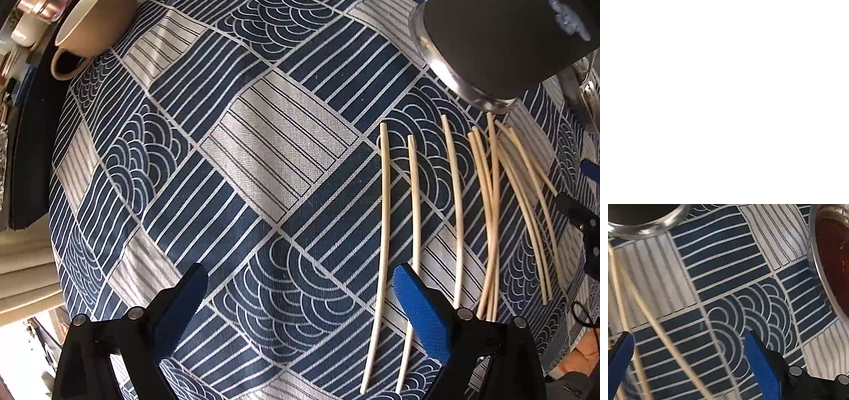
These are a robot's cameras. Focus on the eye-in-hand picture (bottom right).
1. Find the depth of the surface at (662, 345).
13.3cm.
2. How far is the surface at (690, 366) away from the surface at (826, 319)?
14.1cm.
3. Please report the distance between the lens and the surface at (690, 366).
13.6cm.
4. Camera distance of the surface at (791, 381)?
7.7cm.
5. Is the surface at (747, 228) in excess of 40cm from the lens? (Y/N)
N.
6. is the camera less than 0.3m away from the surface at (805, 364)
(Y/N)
Y.
